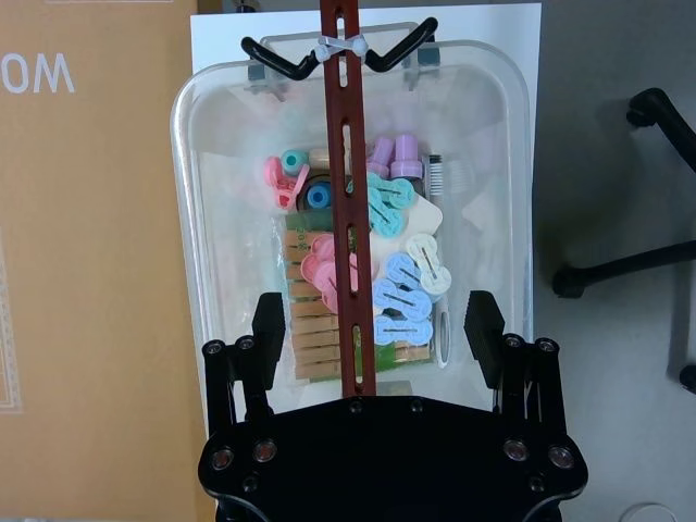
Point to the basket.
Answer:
(179,163)

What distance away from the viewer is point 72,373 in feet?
1.552

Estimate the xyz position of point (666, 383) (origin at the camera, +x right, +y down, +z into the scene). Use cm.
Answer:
(73.0, 27.7, 96.4)

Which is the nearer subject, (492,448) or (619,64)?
(492,448)

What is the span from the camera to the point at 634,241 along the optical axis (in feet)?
3.051

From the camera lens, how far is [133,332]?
1.519 feet

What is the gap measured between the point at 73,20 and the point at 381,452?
49.9 centimetres

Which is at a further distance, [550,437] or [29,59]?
[29,59]

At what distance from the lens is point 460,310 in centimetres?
38.8

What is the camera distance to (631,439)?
99.1 cm

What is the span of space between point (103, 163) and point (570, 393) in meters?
1.019

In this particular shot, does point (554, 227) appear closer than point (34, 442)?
No

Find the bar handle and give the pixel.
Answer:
(351, 218)

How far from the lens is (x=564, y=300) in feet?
3.065

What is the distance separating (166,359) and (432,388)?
11.24 inches

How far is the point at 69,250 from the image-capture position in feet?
1.480

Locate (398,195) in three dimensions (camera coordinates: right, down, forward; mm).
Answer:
(44, -55, 354)

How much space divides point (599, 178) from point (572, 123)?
133mm

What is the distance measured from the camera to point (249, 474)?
0.105 meters
